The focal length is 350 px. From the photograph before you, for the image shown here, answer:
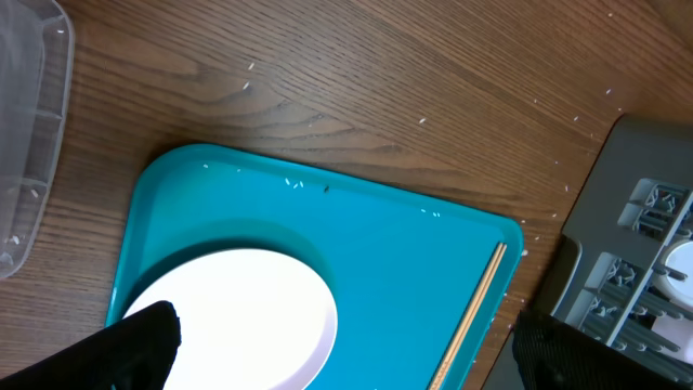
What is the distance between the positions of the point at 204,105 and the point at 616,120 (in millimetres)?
472

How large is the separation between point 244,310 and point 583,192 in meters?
0.427

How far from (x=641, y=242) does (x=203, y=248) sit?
1.486 ft

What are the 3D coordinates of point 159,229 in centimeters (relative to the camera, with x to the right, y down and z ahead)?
(-14.4, 2.5, 26.6)

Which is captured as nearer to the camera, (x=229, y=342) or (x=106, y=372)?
(x=106, y=372)

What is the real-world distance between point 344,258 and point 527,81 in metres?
0.262

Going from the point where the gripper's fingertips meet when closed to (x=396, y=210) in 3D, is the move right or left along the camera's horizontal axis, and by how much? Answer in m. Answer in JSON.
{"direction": "right", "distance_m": 0.049}

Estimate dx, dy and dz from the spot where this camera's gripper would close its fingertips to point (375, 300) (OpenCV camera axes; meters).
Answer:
(0.030, 0.077, 0.278)

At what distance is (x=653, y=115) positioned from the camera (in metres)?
0.452

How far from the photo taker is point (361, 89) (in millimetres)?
298

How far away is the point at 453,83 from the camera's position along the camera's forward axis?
33.0 centimetres

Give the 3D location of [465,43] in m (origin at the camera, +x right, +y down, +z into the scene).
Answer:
(0.107, -0.140, 0.321)

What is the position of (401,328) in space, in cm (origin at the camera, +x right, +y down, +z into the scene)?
(6.1, 15.2, 40.2)

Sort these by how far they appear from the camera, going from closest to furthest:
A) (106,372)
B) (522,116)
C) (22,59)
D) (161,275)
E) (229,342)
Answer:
(106,372) < (22,59) < (161,275) < (229,342) < (522,116)

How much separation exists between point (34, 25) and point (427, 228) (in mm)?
343

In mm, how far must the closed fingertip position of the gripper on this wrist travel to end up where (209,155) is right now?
205

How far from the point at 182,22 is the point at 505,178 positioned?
1.123ft

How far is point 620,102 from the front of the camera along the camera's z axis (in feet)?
1.392

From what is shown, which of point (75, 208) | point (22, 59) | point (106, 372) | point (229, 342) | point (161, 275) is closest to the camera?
point (106, 372)

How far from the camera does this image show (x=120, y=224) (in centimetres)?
25.9

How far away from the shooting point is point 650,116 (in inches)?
17.74

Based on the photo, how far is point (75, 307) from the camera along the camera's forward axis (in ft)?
0.867

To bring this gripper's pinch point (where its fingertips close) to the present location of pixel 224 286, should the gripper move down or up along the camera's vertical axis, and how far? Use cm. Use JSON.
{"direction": "down", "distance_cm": 4.2}

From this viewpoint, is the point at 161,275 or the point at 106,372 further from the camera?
the point at 161,275

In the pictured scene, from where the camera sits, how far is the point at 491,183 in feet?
1.271

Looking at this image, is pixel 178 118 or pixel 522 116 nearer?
pixel 178 118

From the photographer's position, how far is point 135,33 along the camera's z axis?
227 millimetres
